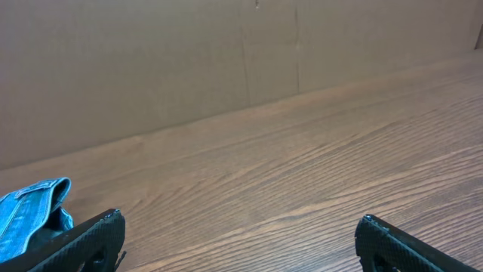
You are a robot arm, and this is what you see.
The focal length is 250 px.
> What depth would a depth sensor at the camera report for the bright blue cloth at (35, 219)?
roughly 26.1 centimeters
> Find the left/right offset of the bright blue cloth relative to the tips of the gripper.
left: 22.1 centimeters
